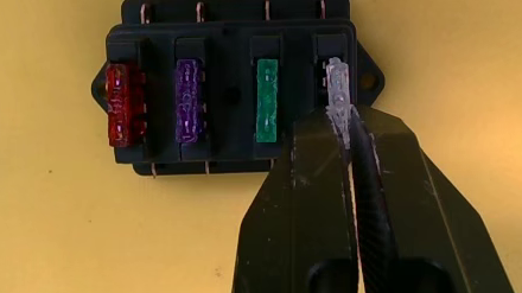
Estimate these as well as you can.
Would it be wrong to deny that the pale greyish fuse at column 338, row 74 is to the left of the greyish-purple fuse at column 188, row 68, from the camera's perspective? no
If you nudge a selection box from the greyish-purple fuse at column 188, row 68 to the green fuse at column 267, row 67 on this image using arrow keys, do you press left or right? right
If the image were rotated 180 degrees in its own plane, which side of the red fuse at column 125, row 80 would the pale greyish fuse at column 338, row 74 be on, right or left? left
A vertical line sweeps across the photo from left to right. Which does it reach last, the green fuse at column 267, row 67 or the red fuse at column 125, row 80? the green fuse
